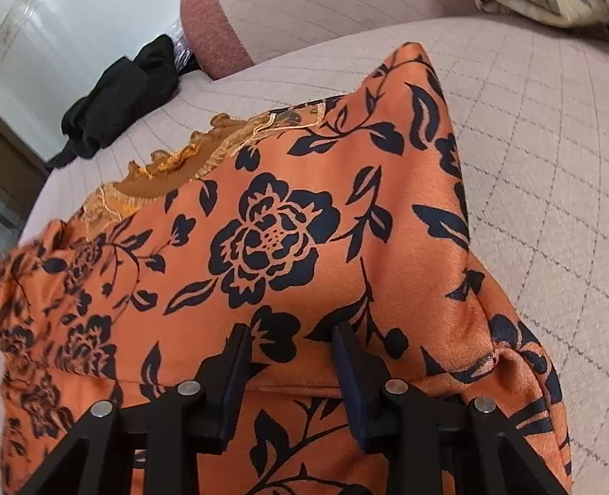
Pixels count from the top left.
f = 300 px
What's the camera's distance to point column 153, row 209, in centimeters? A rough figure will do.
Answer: 21 cm
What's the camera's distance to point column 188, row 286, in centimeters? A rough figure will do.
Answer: 16 cm
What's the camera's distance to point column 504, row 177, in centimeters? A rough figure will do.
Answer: 14 cm
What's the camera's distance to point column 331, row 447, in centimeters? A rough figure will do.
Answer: 9 cm
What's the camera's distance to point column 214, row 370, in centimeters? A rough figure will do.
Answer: 9 cm
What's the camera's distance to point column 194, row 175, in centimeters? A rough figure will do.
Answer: 20 cm
